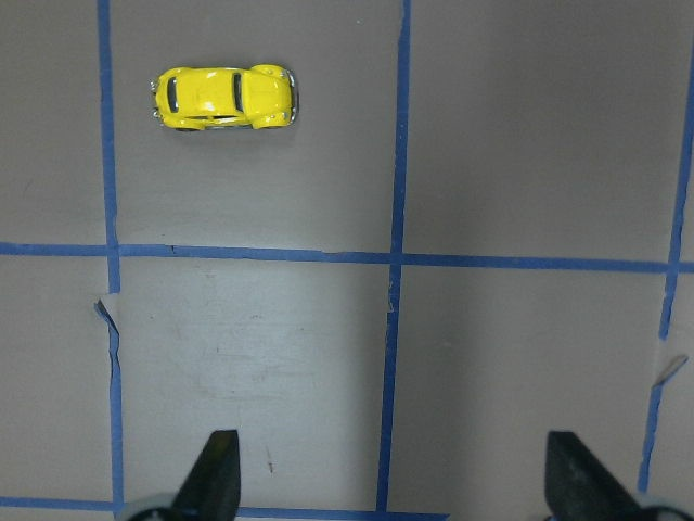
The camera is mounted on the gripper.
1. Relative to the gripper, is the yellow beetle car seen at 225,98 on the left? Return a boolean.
True
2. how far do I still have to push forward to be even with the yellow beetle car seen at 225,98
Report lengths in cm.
24.1 cm
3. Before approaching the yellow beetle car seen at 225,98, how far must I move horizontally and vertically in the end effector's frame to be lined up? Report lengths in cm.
10.8 cm to the left and 15.9 cm up
